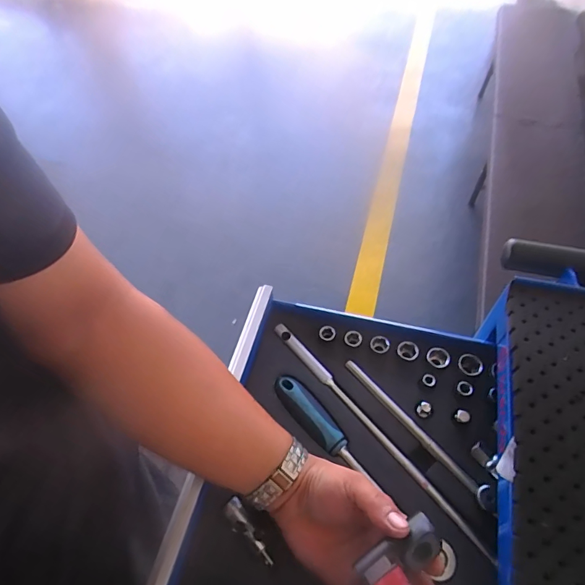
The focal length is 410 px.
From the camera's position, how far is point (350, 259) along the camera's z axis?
72.95 inches

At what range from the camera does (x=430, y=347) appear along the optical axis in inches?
18.74

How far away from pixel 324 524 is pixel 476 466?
17.1 centimetres

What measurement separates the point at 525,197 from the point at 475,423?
1.385m

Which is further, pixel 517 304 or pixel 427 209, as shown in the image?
pixel 427 209

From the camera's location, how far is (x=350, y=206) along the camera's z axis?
2098 millimetres

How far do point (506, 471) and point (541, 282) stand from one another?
0.205m

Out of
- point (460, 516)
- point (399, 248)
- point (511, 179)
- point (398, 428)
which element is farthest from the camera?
point (399, 248)

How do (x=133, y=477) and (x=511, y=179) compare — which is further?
(x=511, y=179)

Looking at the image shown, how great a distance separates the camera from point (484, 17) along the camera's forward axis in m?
1.897

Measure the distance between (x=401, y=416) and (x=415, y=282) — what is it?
133.9cm

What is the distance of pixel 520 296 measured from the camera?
428 mm

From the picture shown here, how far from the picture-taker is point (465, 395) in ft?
1.453

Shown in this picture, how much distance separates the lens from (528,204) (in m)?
1.534

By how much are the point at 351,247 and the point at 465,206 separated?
531 millimetres

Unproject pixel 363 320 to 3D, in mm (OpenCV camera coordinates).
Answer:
(86, 34, 501)

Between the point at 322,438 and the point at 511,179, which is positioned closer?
the point at 322,438

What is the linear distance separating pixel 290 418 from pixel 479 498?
0.199 m

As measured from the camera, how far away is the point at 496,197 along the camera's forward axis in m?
1.602

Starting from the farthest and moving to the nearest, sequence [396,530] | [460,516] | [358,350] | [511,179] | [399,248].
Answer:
[399,248] → [511,179] → [358,350] → [460,516] → [396,530]

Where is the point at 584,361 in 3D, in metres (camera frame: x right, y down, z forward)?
(0.269, 0.063, 0.378)

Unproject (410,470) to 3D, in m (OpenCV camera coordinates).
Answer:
(0.120, 0.181, 0.417)

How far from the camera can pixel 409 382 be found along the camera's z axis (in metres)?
0.462
